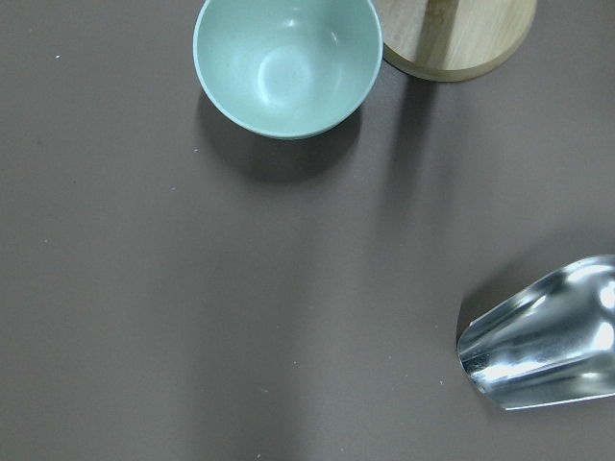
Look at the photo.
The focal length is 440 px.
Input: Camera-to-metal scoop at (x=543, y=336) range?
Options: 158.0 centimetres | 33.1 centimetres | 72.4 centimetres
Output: 33.1 centimetres
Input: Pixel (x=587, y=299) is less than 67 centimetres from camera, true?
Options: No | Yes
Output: Yes
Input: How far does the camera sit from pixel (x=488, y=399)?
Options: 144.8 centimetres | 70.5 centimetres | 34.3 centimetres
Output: 34.3 centimetres
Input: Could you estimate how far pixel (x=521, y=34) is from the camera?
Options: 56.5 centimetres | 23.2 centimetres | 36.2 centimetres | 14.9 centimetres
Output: 36.2 centimetres
